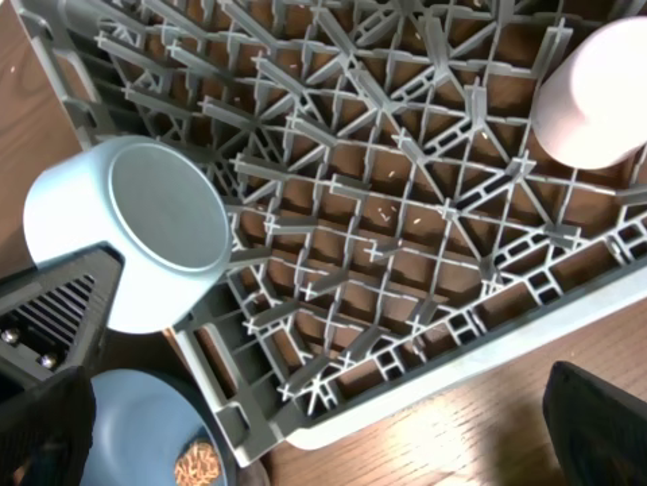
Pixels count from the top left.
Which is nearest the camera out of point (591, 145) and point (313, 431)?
point (591, 145)
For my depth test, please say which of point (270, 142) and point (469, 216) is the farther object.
point (270, 142)
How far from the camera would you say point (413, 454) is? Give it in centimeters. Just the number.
37.7
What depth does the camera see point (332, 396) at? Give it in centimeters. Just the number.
37.8
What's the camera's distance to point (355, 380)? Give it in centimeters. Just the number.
38.7
